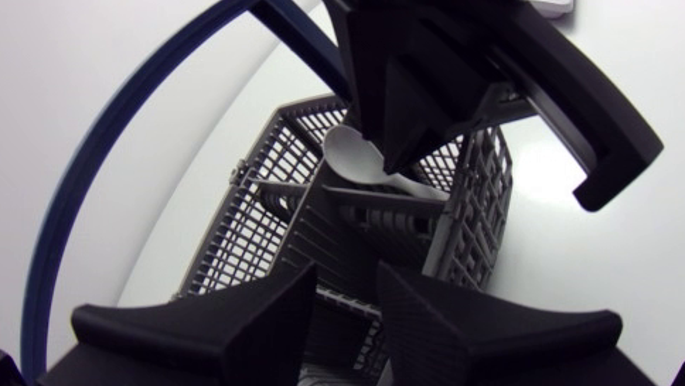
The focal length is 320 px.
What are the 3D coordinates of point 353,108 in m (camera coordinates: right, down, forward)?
(0.006, -0.048, 0.176)

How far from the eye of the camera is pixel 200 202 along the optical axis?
1.562 feet

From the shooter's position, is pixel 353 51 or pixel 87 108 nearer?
pixel 353 51

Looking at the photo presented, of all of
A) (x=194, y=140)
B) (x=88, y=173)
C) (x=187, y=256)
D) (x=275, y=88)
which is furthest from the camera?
(x=194, y=140)

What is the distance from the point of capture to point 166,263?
44.7 centimetres

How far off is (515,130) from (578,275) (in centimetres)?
13.4

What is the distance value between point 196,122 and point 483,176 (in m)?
0.60

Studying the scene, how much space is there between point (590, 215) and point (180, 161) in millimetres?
653

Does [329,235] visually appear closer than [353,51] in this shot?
No

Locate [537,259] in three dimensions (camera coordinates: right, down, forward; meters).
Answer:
(0.132, 0.045, 0.186)

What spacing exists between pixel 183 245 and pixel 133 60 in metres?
0.36

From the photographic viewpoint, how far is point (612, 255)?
15.4cm

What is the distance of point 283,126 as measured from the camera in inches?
9.30

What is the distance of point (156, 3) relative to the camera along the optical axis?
0.47 meters

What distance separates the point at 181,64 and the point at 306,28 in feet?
1.77

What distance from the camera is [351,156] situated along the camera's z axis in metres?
0.18

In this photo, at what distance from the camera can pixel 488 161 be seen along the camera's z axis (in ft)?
0.49

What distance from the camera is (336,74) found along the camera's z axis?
0.16 meters

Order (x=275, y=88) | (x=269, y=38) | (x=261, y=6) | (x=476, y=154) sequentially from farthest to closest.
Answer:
(x=269, y=38) → (x=275, y=88) → (x=476, y=154) → (x=261, y=6)

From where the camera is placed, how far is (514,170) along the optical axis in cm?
22.8

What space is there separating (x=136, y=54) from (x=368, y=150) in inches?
21.74

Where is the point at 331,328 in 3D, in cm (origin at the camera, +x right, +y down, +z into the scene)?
(-0.7, 8.9, 19.7)

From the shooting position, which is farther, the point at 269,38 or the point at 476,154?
the point at 269,38
